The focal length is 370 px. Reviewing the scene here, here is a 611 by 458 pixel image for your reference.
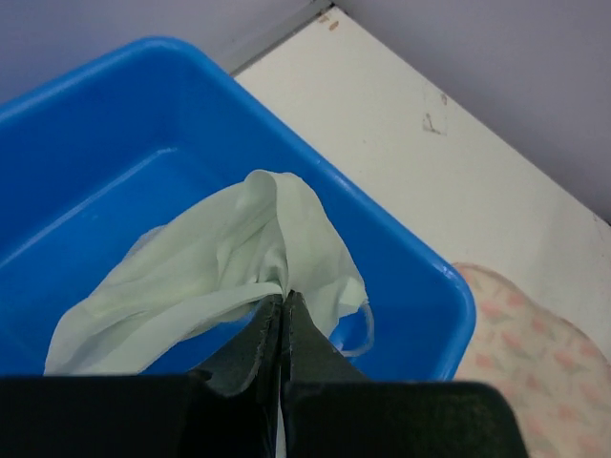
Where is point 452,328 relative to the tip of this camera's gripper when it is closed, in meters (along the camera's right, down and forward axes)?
(0.130, 0.059, 0.172)

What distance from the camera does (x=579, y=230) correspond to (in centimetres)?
60.4

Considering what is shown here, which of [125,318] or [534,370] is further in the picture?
[534,370]

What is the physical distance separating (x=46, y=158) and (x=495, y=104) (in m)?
0.665

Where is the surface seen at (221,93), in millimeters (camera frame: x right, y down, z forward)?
(-83, -129, 345)

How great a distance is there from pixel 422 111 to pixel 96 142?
18.66 inches

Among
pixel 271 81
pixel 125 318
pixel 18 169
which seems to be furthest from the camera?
pixel 271 81

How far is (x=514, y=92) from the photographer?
621 millimetres

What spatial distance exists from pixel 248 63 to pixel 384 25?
11.39 inches

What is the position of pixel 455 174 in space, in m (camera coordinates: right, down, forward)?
(0.221, -0.089, 0.568)

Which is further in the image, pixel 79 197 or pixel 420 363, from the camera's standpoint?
pixel 79 197

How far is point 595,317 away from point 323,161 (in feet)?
1.590

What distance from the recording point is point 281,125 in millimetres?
341

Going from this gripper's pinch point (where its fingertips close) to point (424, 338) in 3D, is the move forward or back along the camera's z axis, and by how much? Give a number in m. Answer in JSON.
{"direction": "forward", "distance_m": 0.192}

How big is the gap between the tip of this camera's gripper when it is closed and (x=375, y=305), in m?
0.275

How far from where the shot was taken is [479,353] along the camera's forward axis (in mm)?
453

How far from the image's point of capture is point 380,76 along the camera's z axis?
1.991ft

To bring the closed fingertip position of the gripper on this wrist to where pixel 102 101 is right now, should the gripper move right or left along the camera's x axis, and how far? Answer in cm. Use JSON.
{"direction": "left", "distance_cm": 17.6}

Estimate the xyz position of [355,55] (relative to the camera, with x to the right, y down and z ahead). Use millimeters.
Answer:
(72, -290, 609)

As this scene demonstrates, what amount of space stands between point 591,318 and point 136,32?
679 mm

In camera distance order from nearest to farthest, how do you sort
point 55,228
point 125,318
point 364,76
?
point 125,318 < point 55,228 < point 364,76

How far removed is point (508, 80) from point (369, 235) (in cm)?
45.6

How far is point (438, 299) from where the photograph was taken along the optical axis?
0.343m

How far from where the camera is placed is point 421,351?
1.078ft

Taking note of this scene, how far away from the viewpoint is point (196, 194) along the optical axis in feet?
1.382

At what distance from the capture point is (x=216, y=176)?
16.82 inches
